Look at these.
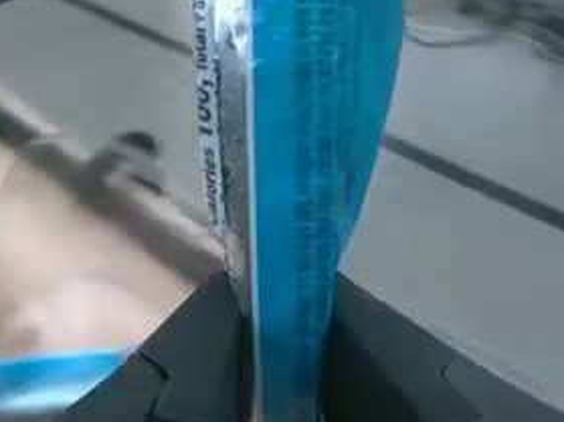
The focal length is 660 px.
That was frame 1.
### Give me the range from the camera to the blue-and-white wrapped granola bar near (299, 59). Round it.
8 cm.

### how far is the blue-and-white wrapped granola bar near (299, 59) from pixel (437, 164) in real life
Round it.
221 cm.

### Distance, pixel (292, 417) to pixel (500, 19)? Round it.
337 cm.

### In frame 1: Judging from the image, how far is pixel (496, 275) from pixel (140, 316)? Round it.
156 cm.

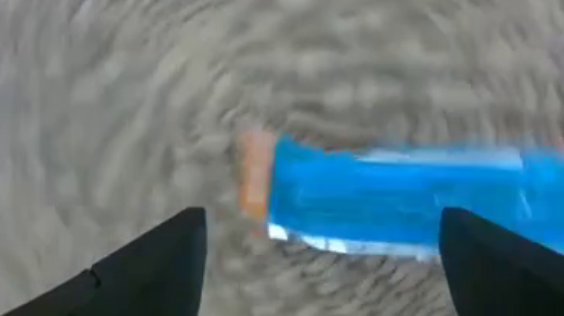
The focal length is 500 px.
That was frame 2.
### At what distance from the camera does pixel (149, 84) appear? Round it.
17 cm.

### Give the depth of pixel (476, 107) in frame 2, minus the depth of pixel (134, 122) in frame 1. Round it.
-203 cm.

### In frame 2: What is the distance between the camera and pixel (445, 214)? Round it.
11 cm.

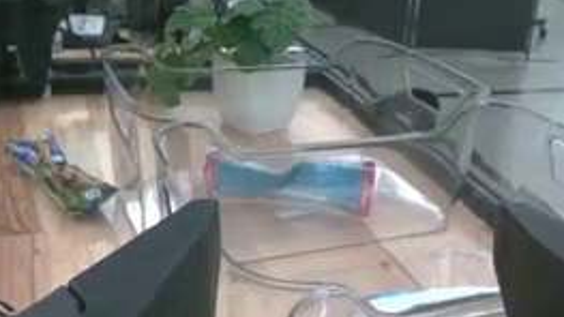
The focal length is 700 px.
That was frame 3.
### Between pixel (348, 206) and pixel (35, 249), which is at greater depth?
Pixel (348, 206).

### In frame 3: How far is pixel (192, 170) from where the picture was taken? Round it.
51 cm.

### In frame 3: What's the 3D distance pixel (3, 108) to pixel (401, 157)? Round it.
39 cm.

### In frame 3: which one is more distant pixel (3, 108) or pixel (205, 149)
Pixel (3, 108).

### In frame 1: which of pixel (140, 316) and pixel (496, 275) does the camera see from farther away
Pixel (496, 275).

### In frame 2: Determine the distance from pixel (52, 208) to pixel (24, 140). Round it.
3 cm.

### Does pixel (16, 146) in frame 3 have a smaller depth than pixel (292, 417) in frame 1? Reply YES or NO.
NO.

